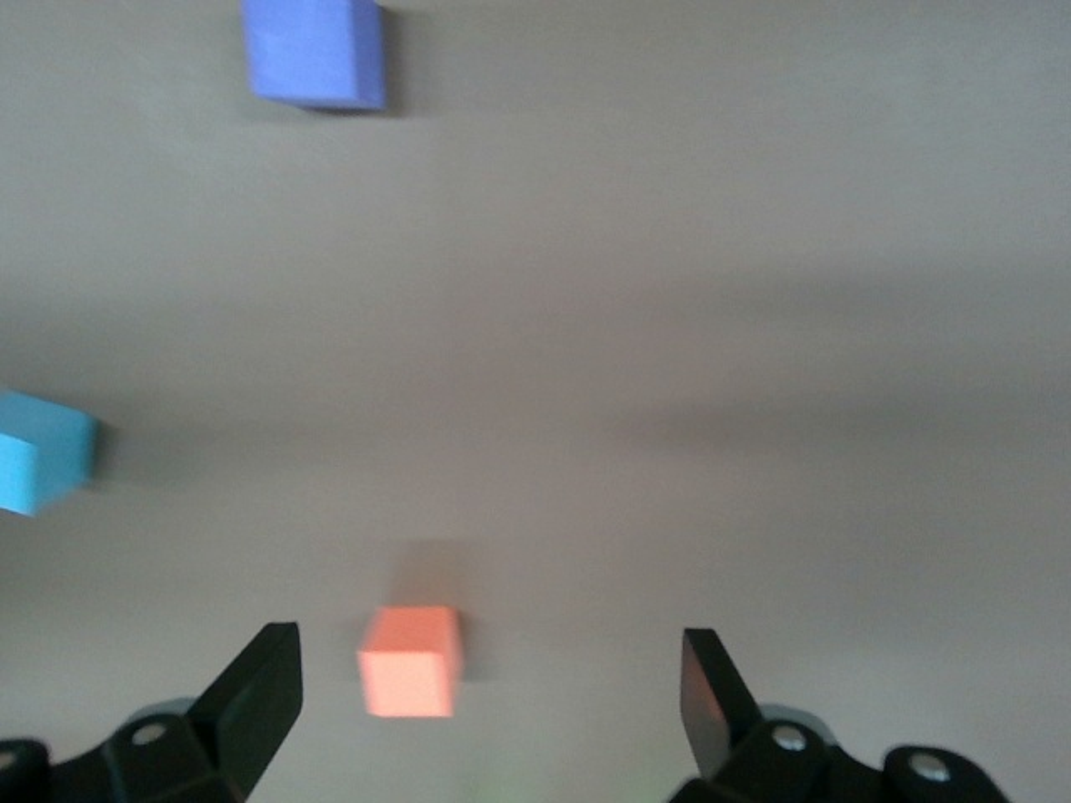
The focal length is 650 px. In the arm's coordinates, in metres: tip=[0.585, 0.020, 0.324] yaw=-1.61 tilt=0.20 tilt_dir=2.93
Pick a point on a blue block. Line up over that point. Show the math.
Blue block: at (313, 51)
Going straight down, the gripper lands at: (535, 346)
Error right in the picture ≈ -0.120 m
Error up in the picture ≈ 0.184 m
Picture right, in the arm's axes = (cos(yaw), sin(yaw)) = (cos(-1.61), sin(-1.61)) = (-0.039, -0.999)
Picture up, in the arm's axes = (-sin(yaw), cos(yaw)) = (0.999, -0.039)
Move = error right · picture right + error up · picture up = -0.120 · (-0.039, -0.999) + 0.184 · (0.999, -0.039) = (0.188, 0.113) m
New position = tip + move = (0.585, 0.020) + (0.188, 0.113) = (0.773, 0.133) m
Distance to move = √(0.188² + 0.113²) = 0.219 m
Lined up already (within 0.02 m)? 0.219 ≥ 0.02, so no
